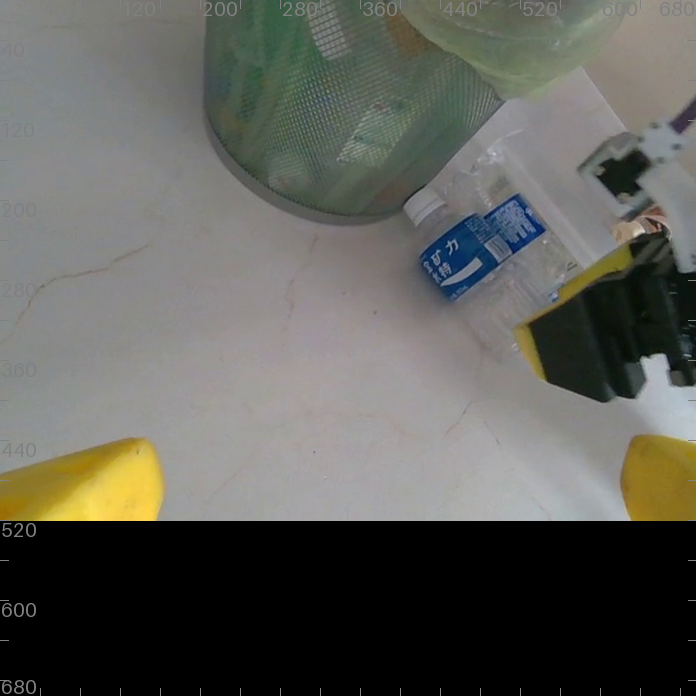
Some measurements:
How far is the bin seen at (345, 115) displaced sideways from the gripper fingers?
Something like 0.026 m left.
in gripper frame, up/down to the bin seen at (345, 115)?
You need 0.030 m up.
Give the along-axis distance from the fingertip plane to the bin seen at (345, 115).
Around 0.243 m forward.
